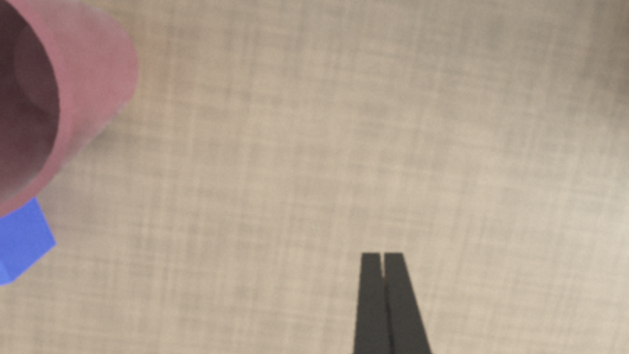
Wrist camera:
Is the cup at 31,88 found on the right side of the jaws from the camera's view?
no
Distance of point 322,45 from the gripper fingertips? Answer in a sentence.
The distance from the fingertips to point 322,45 is 10.0 cm.
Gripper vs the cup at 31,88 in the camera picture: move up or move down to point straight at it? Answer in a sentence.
Aiming the end effector at the cup at 31,88 requires, in the camera image, a move up.
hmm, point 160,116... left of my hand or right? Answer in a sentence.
In the photo, point 160,116 is found to the left of the gripper.
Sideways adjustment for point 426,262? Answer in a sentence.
To line the gripper up with point 426,262, it needs to move 2.3 cm to the right.
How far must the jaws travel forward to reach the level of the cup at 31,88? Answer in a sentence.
Along where the gripper points, the separation between its tips and the cup at 31,88 is 6.9 cm.
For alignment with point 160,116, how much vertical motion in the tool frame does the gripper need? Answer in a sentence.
The TCP, moving up or down in the tool frame to center on point 160,116, needs to go 3.1 cm up.
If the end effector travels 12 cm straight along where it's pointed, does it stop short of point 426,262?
no
